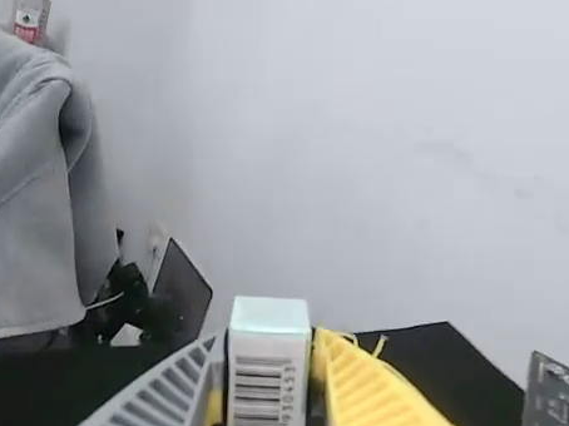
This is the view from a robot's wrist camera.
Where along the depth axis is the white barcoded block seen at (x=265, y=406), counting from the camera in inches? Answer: 4.9
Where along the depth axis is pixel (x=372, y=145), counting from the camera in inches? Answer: 34.6
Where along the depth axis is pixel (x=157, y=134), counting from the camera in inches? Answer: 53.4
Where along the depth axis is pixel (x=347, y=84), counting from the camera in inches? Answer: 36.1
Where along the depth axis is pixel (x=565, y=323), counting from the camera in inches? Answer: 25.6
